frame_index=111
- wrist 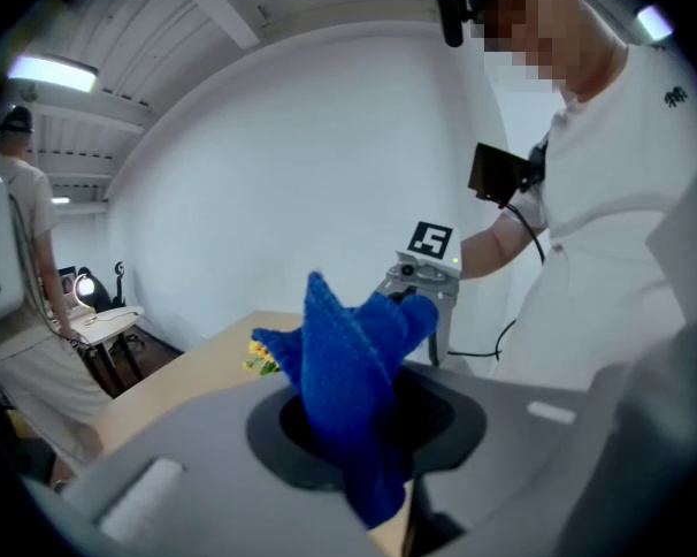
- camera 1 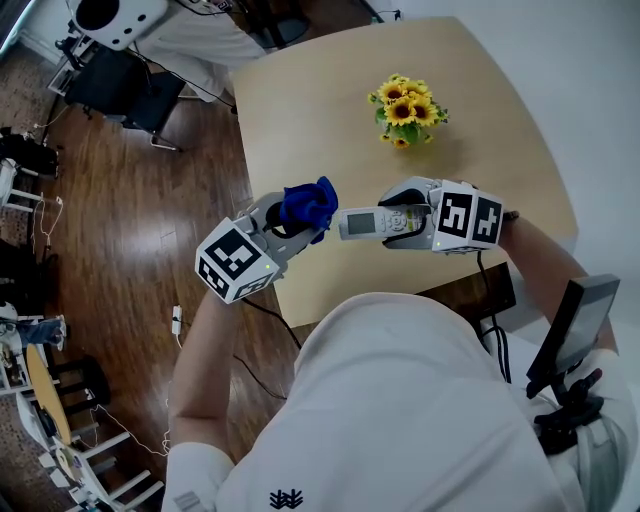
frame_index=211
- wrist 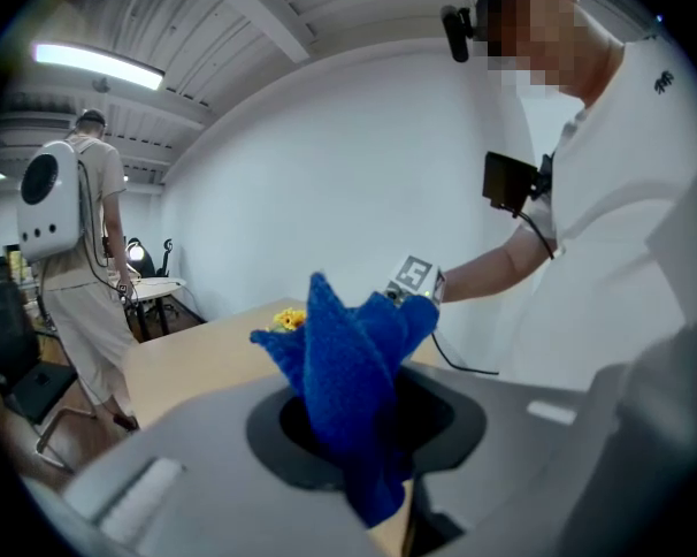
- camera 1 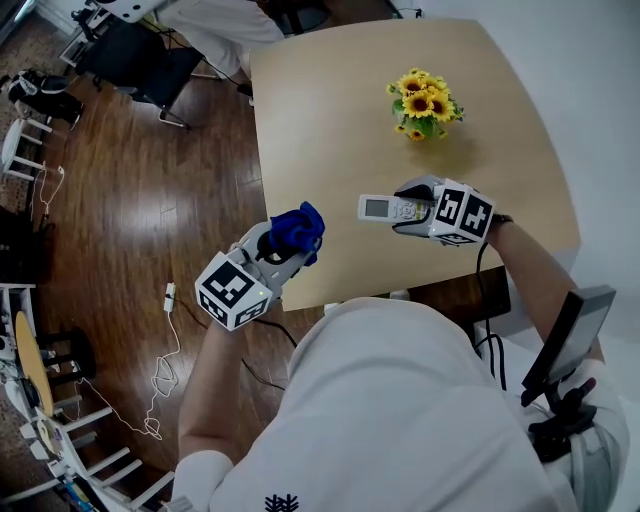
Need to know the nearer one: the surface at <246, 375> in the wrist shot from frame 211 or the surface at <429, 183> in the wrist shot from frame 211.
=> the surface at <246, 375> in the wrist shot from frame 211
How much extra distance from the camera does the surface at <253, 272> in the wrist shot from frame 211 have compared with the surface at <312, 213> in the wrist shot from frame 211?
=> about 28.6 cm
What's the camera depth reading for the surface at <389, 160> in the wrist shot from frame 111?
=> about 68.7 cm
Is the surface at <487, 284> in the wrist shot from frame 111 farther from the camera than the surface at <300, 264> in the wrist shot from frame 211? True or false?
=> false
